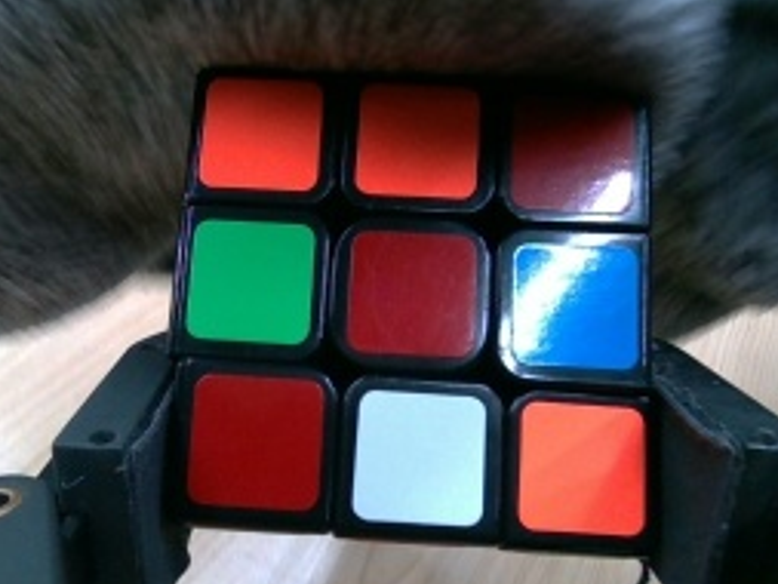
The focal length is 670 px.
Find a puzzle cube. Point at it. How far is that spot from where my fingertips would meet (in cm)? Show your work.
Where the fingertips would meet: at (385, 406), depth ~ 11.4 cm
Puzzle cube: at (416, 302), depth ~ 8.5 cm
Ahead = object depth - fingertip depth = 8.5 - 11.4 = -2.9 cm
Right of the fingertips ~ 0.2 cm
Down from the fingertips ~ -1.5 cm
Total distance = sqrt(ahead**2 + right**2 + down**2) = sqrt((-2.9)**2 + 0.2**2 + (-1.5)**2) = 3.3 cm
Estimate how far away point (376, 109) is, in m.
0.09
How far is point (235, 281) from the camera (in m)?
0.09
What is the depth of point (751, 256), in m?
0.11
